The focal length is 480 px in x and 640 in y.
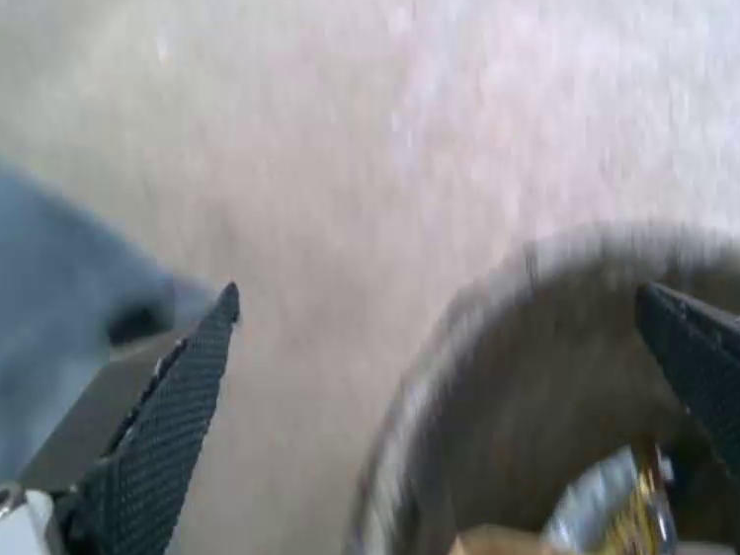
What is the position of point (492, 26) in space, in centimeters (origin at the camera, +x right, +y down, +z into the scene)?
(20.3, -31.3, 79.6)

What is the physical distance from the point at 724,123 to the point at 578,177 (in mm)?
247

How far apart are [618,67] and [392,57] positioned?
0.35 meters

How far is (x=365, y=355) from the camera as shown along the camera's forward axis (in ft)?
1.69

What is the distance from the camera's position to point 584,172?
24.85 inches

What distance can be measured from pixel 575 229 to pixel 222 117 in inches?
19.34

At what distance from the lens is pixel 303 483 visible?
45.4 centimetres

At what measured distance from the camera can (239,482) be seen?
457 mm

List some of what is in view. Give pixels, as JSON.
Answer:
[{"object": "shiny wrapper", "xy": [612, 513]}, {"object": "trash bin", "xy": [532, 361]}]

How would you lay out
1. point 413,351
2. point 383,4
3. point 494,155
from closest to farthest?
point 413,351
point 494,155
point 383,4

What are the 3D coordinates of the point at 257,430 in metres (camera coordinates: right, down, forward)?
(-0.111, 0.113, 0.481)

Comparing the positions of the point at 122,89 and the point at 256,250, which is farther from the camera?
the point at 122,89

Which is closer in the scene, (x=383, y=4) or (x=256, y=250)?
(x=256, y=250)

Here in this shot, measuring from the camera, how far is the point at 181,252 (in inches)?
23.00

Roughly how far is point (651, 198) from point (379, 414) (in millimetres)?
415

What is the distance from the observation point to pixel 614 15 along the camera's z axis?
806 mm

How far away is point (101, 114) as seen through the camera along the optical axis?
711 mm

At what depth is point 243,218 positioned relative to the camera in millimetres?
608
